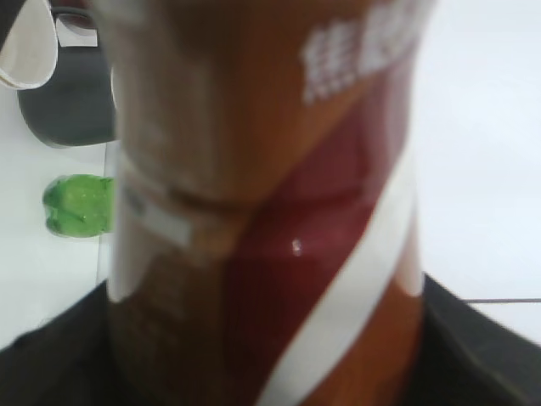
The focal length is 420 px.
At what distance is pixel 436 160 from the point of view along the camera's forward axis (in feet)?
1.72

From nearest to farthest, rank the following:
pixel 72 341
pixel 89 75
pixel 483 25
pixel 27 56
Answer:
pixel 72 341, pixel 27 56, pixel 89 75, pixel 483 25

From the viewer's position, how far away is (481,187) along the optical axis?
1.708 feet

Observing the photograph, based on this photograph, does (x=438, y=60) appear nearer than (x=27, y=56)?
No

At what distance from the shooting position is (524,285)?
1.758ft

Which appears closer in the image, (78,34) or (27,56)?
(27,56)

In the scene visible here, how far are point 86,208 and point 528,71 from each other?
517mm

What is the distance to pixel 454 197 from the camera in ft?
1.73

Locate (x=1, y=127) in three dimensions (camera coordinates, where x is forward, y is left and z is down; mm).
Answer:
(334, 215, -60)

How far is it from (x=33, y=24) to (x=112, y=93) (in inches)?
3.34

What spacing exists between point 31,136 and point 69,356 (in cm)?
35.6

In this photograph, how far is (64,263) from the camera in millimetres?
400

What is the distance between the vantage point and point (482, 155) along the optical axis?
51.5cm

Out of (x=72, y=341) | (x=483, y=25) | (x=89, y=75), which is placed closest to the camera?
(x=72, y=341)

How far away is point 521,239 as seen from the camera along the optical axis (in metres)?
0.52

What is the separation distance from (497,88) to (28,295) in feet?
1.79

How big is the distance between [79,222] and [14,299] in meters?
0.08

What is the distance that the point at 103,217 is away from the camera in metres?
0.38

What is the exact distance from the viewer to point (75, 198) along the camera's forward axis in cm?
37.5

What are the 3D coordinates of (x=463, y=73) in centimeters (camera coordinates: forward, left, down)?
(50.5, -23.5, -15.8)

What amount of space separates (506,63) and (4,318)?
0.58 meters

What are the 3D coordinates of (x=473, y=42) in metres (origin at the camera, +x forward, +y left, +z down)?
(0.500, -0.245, -0.193)

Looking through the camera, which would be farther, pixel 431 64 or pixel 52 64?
pixel 431 64
